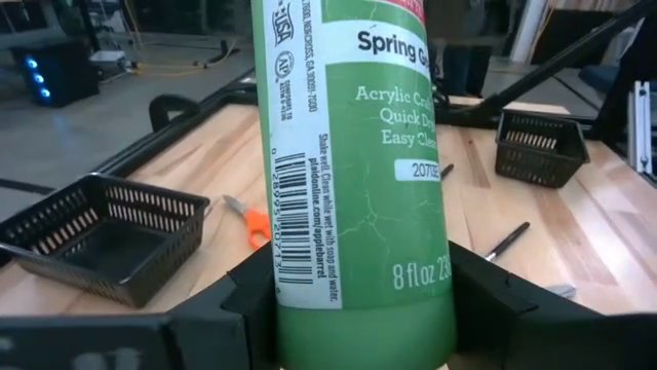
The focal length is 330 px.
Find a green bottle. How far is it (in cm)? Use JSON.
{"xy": [354, 191], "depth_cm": 6.6}
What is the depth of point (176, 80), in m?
3.359
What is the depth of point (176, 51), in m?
3.896
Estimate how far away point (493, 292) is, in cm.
6.6
